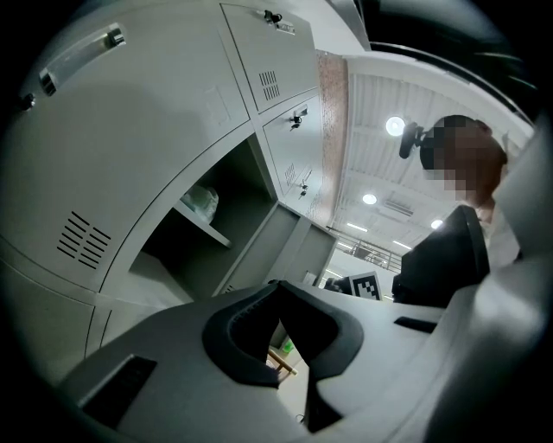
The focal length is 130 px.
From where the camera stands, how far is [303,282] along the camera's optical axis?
0.389 m

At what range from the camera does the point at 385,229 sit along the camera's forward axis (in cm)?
471.4

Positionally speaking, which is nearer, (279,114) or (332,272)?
(279,114)

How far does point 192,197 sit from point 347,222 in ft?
21.724

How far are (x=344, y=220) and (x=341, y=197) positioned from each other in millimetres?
1276

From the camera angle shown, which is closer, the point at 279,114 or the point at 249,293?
the point at 249,293

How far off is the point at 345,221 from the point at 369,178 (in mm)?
2590

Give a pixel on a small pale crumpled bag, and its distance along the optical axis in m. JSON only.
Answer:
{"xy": [203, 202], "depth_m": 0.352}

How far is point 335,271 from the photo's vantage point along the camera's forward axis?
4.273 meters

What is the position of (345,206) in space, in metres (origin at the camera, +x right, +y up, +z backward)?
(3.007, 0.644, -5.433)

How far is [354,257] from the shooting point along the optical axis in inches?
169.74

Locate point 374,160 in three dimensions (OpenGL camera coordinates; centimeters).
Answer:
(305.4, 190.6, -335.5)

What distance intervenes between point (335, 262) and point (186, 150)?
5.032m

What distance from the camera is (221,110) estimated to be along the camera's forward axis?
0.591ft

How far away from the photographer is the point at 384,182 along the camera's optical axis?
139.05 inches

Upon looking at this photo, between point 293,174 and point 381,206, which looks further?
point 381,206

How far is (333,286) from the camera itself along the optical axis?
0.224 metres

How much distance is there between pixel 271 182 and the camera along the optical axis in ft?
1.315
